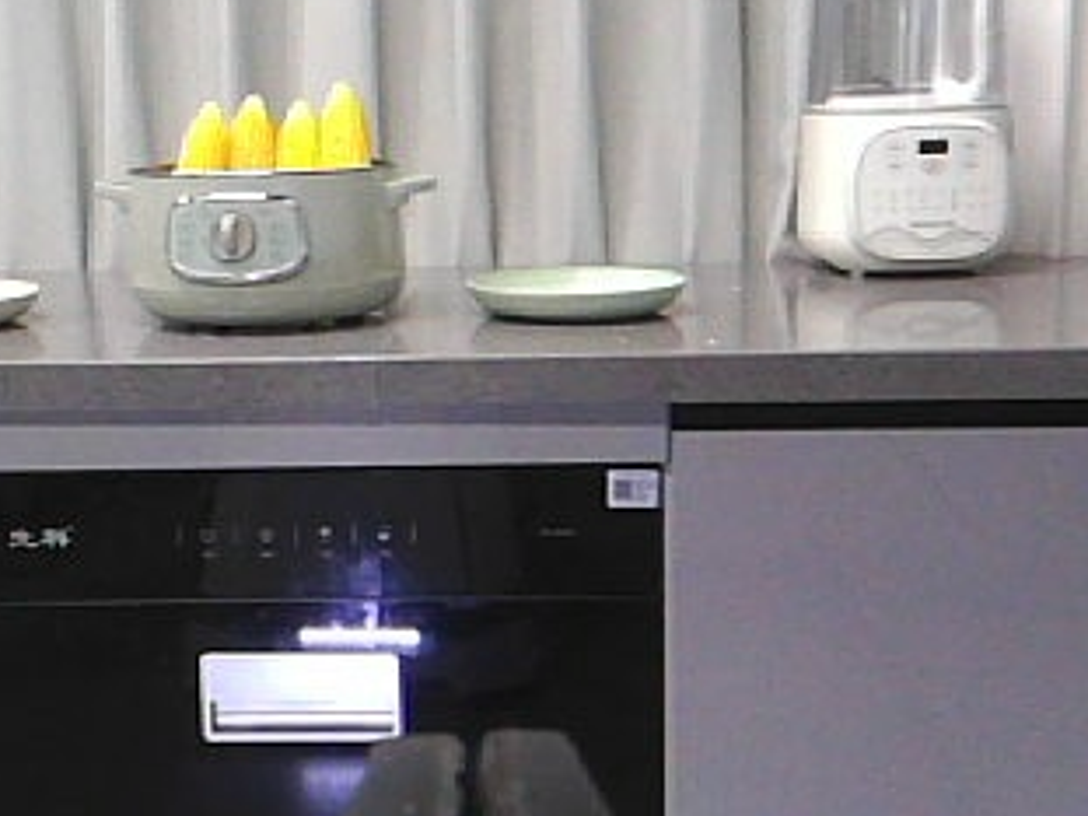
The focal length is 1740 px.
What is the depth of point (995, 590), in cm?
135.6
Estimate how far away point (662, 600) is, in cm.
137.3
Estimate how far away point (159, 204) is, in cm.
144.5
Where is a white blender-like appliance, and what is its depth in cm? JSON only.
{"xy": [907, 124], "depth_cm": 168.8}
